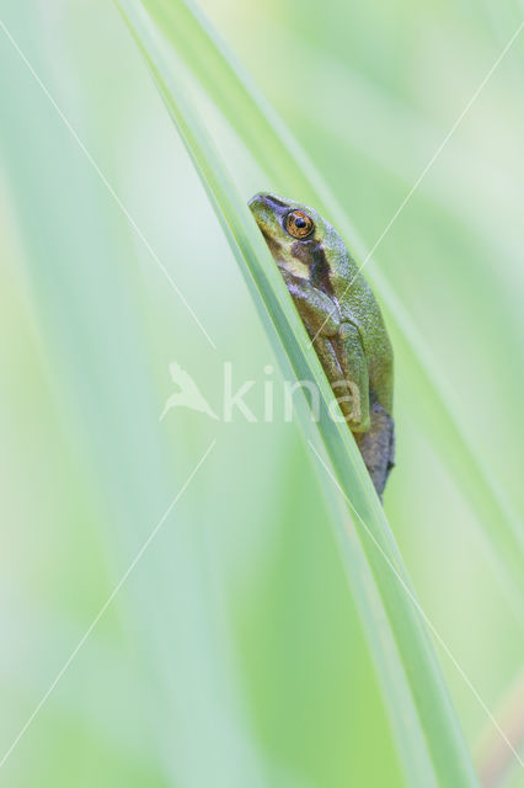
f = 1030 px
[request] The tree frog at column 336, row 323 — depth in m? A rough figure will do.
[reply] 0.08 metres
